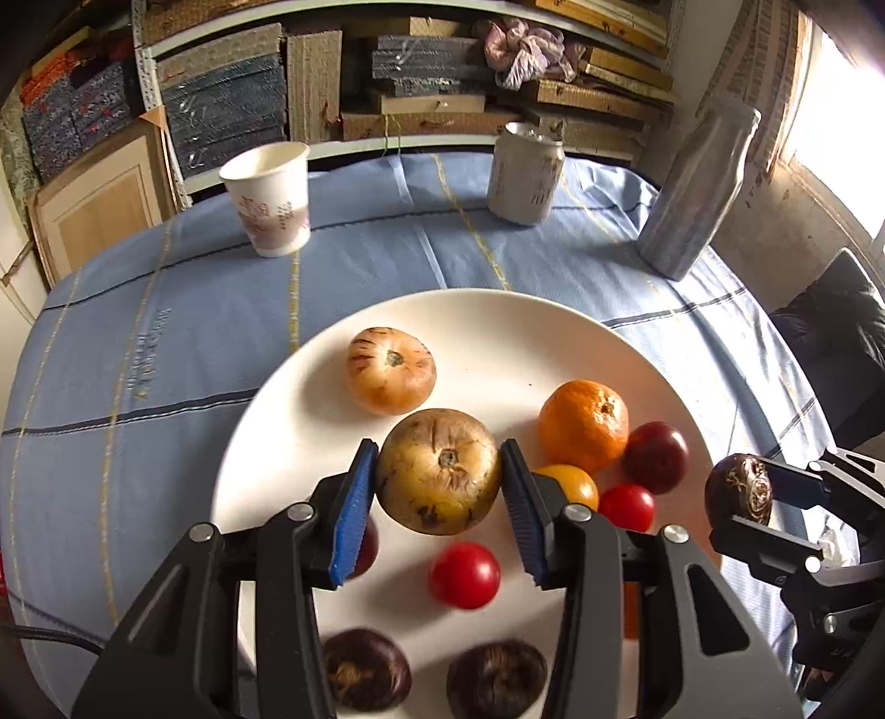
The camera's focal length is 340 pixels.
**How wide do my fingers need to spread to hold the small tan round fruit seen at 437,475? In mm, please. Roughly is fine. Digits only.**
40

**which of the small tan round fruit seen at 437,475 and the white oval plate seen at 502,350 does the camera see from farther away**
white oval plate

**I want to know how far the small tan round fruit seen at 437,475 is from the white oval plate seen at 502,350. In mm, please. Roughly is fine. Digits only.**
113

